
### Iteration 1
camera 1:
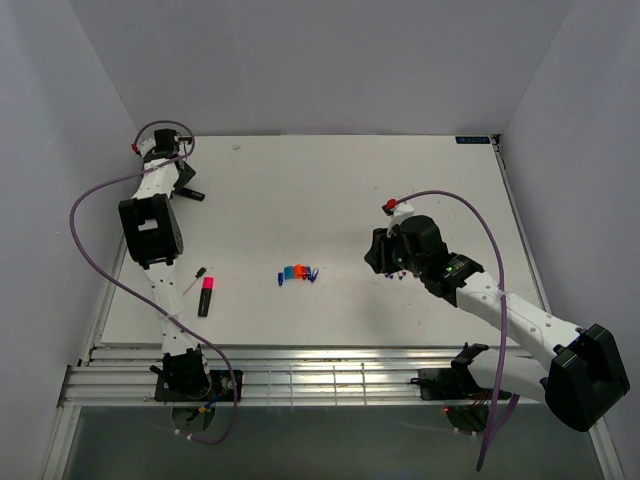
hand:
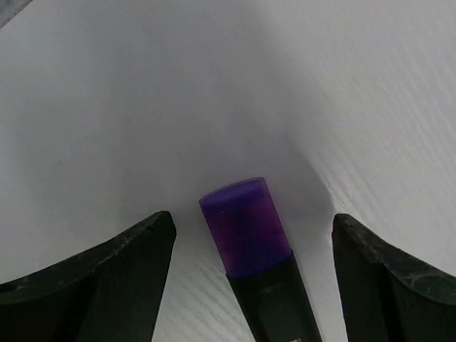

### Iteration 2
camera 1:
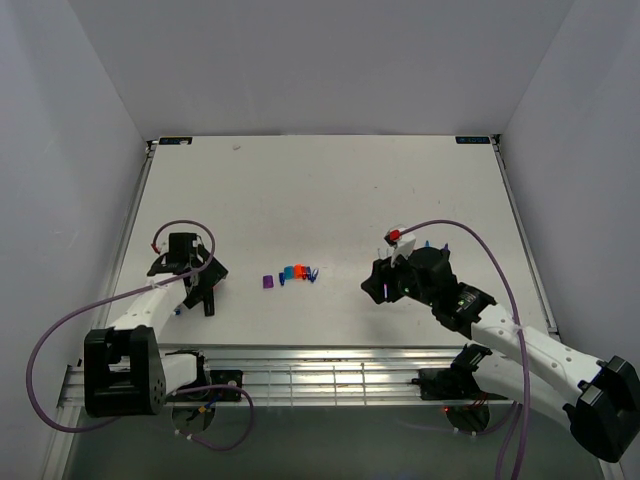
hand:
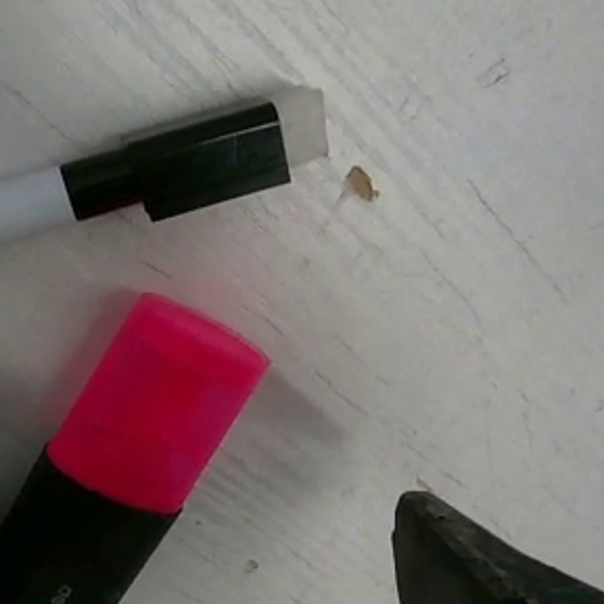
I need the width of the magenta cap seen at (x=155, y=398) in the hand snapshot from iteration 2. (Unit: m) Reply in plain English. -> It measures about 0.025 meters.
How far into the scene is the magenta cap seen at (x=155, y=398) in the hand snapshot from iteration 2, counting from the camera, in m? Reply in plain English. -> Estimated at 0.134 meters.
